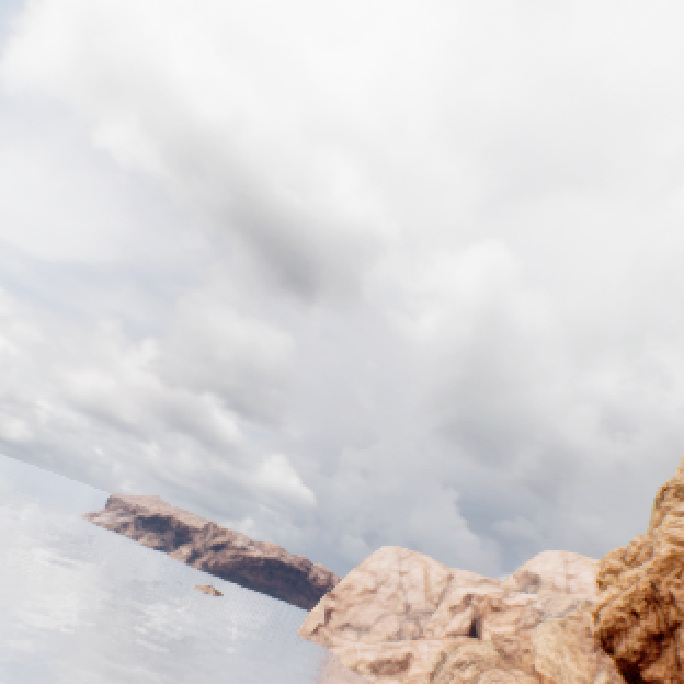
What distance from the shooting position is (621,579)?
59939 mm

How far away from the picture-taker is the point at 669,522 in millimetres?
62104

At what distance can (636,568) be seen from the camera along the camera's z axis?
59.6 m

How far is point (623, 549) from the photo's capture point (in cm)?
6376

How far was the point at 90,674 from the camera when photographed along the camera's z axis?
69.7 meters
